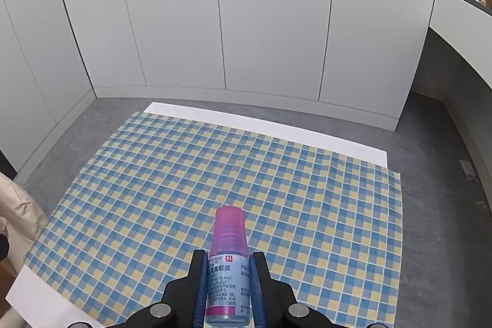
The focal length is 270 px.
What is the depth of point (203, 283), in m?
0.098
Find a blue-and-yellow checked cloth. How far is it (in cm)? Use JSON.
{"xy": [323, 215], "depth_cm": 37.9}
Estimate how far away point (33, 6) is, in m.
0.816
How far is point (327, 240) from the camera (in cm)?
35.3
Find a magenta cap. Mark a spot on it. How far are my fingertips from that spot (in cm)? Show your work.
Where the fingertips would meet: pixel (221, 265), depth: about 12.9 cm
Magenta cap: pixel (229, 219), depth: about 13.4 cm
Ahead = object depth - fingertip depth = 13.4 - 12.9 = 0.5 cm
Right of the fingertips: about 0.4 cm
Down from the fingertips: about -2.3 cm
Total distance = sqrt(ahead^2 + right^2 + down^2) = sqrt(0.5^2 + 0.4^2 + (-2.3)^2) = 2.4 cm
